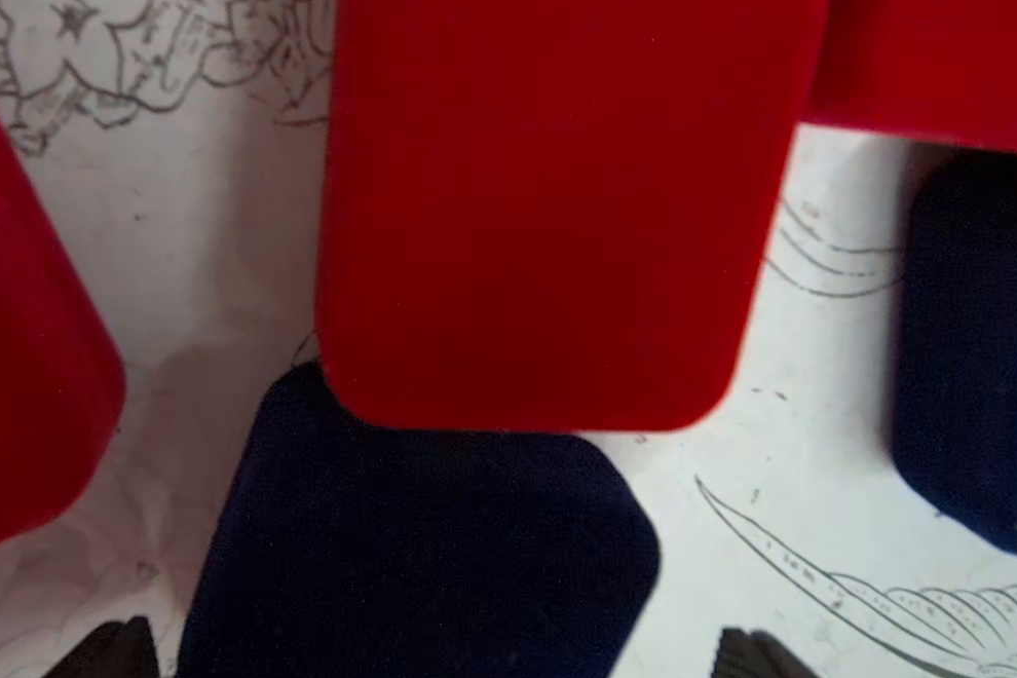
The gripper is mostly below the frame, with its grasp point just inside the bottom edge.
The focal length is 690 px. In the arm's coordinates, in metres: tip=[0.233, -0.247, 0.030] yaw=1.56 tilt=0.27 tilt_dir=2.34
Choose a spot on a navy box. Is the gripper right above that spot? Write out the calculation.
Navy box: pixel (413, 598)
Where the gripper would land: (440, 665)
Error right in the picture ≈ -0.004 m
Error up in the picture ≈ 0.014 m
Picture right, in the arm's axes = (cos(yaw), sin(yaw)) = (cos(1.56), sin(1.56)) = (0.011, 1.000)
Picture up, in the arm's axes = (-sin(yaw), cos(yaw)) = (-1.000, 0.011)
Move = error right * picture right + error up * picture up = -0.004 * (0.011, 1.000) + 0.014 * (-1.000, 0.011) = (-0.014, -0.004) m
Target = tip + move = (0.233, -0.247) + (-0.014, -0.004) = (0.219, -0.251) m
Length of the move = sqrt((-0.014)^2 + (-0.004)^2) = 0.015 m
Lined up (within 0.02 m)? 0.015 < 0.02, so yes
